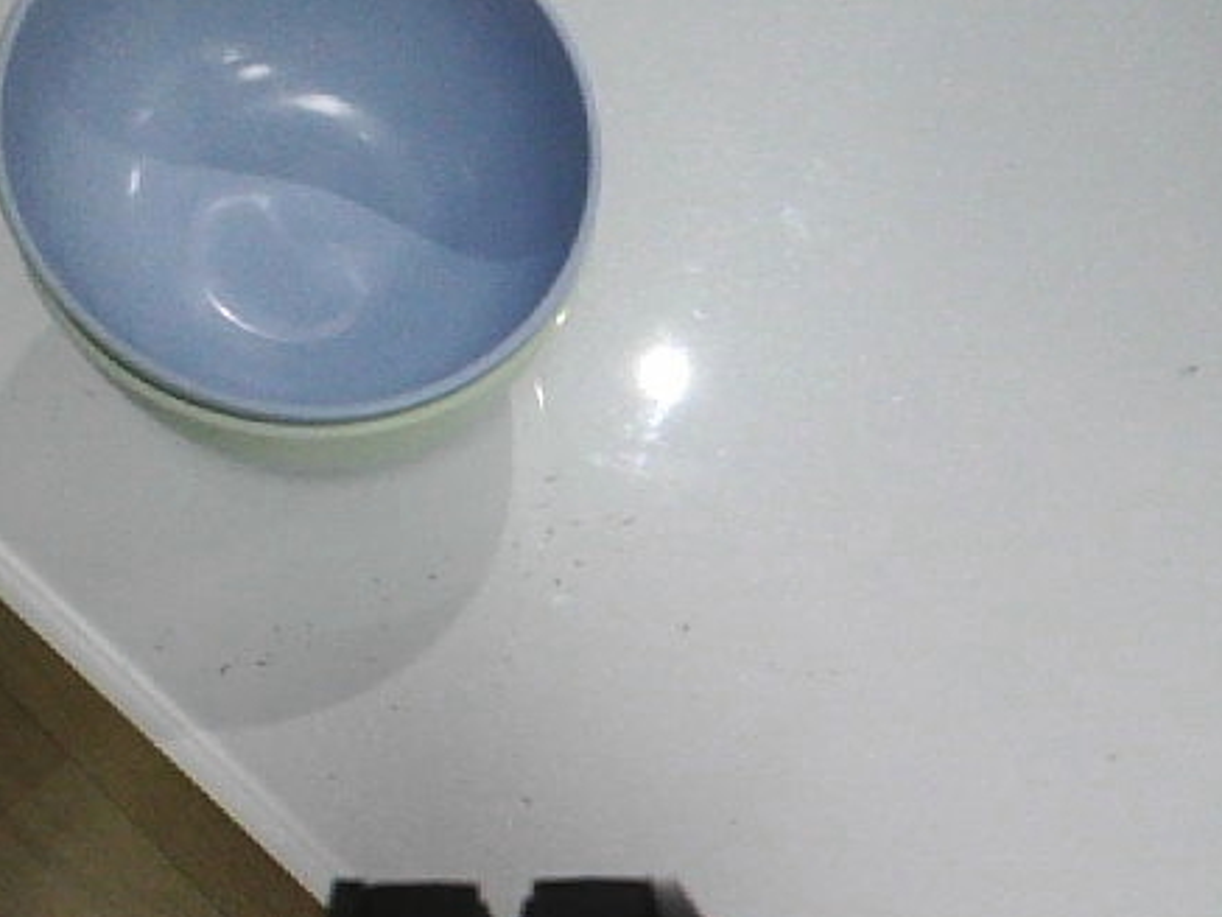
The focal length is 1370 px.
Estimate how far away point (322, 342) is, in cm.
35.9
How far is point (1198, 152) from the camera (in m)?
0.424
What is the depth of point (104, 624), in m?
0.340
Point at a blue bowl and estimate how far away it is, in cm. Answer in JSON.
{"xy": [300, 191], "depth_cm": 36.9}
